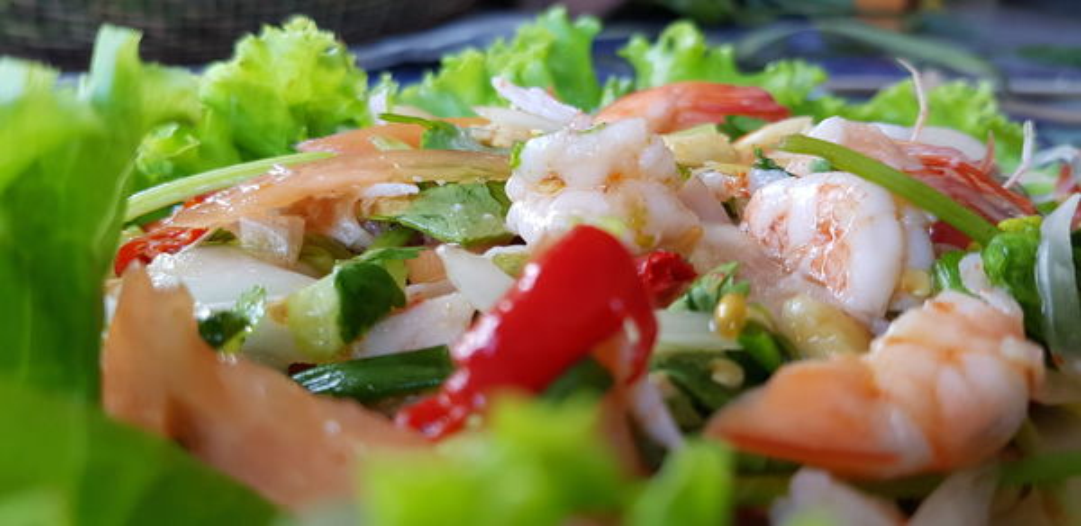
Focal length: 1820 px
- the cooked shrimp at (898, 397) longest dimension (millimetres): 49
- the onion slice at (1058, 281)_width (millimetres): 7
- the sliced white onion at (227, 287) width estimate (millimetres): 12
- nearer of the onion slice at (1058, 281) and the green leafy garnish at (262, 103): onion slice
- the cooked shrimp at (898, 397) aperture needed (millimetres): 20
